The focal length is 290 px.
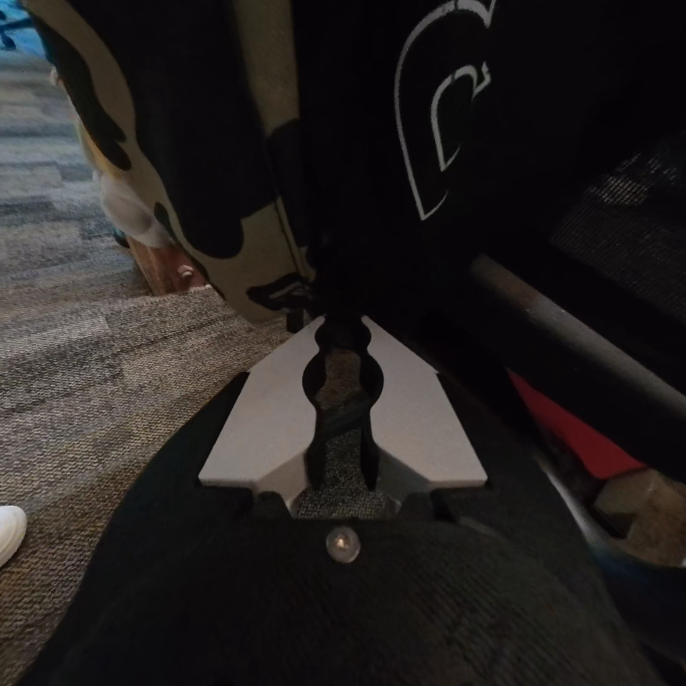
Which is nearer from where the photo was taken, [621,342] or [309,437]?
[309,437]

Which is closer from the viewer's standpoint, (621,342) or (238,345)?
(621,342)

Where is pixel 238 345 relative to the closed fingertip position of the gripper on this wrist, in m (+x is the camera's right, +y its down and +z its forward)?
(-0.279, 0.022, 0.616)

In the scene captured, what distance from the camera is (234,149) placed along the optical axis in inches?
3.29

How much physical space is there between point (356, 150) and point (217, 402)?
0.300ft

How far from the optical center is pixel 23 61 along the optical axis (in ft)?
6.271

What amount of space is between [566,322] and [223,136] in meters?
0.188

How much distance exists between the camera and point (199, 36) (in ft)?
0.209

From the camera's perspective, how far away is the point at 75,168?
1195 millimetres

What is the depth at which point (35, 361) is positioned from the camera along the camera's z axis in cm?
64.1

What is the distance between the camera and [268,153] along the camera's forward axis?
0.088 metres

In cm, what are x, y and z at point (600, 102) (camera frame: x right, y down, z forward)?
(9.4, -8.8, 10.5)

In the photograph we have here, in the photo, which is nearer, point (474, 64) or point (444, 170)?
point (474, 64)

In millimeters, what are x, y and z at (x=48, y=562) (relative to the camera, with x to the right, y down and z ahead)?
(-461, 342, 449)

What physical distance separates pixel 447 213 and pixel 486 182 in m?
0.019

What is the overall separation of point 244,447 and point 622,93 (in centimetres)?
17.3

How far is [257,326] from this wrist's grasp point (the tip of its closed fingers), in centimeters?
71.3

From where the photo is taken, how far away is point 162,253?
74.2 centimetres

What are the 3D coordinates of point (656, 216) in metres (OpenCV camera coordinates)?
(0.136, -0.055, 0.125)

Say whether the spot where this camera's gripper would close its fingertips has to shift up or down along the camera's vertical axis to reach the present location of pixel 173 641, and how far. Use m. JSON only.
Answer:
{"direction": "down", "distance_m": 0.055}

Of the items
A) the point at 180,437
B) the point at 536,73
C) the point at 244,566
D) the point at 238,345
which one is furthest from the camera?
the point at 238,345

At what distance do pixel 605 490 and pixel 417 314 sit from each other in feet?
2.799

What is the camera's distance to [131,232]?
250mm

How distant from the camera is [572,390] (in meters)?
0.177

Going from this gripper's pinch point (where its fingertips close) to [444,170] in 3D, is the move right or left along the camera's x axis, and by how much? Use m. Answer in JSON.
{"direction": "right", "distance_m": 0.036}

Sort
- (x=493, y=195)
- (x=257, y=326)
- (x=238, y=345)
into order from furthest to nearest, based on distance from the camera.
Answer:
(x=257, y=326)
(x=238, y=345)
(x=493, y=195)

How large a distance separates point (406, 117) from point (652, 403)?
18.1 cm
